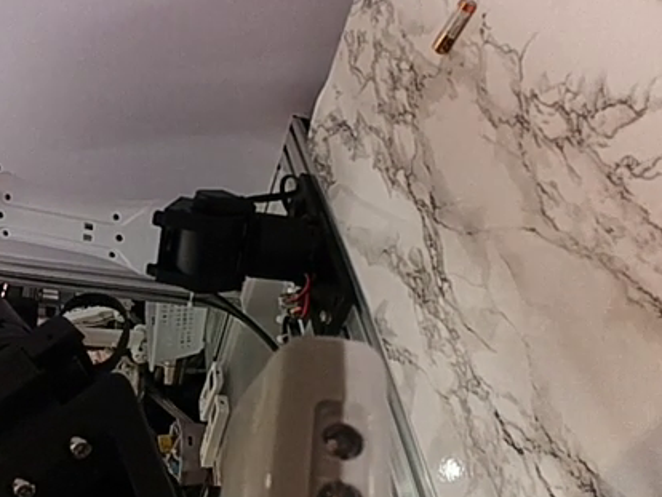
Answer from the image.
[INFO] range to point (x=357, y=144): 0.482m.
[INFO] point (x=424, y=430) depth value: 0.320m.
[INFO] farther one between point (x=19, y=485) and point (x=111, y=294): Point (x=111, y=294).
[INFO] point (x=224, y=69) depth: 0.597m.
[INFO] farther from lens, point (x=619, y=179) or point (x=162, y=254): Point (x=162, y=254).
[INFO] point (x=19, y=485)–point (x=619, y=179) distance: 0.243m.
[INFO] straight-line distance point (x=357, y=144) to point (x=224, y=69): 0.215m.
